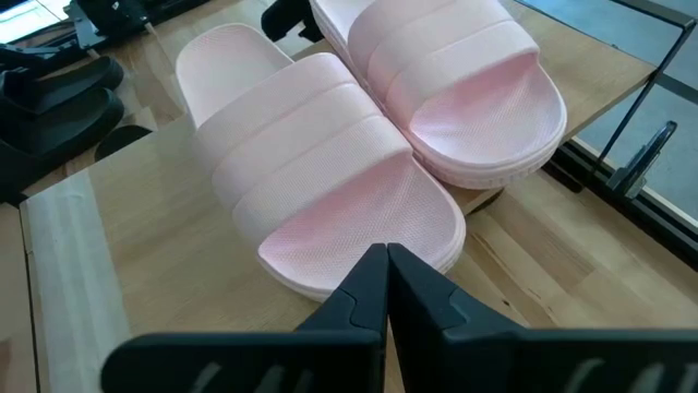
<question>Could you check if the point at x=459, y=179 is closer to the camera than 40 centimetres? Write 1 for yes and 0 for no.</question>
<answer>1</answer>
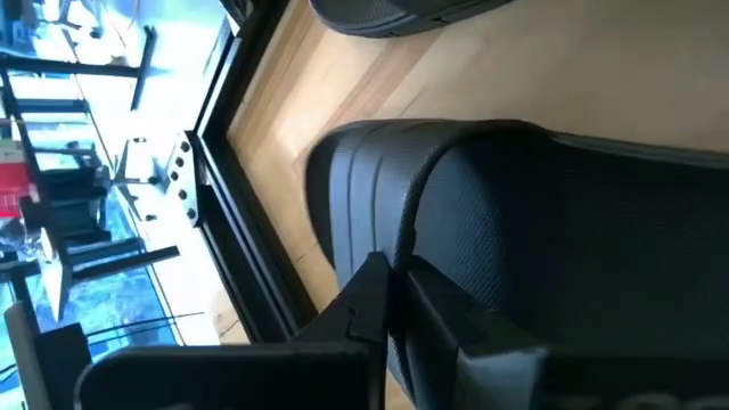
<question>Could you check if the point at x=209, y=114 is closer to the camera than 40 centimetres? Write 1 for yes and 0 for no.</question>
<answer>1</answer>
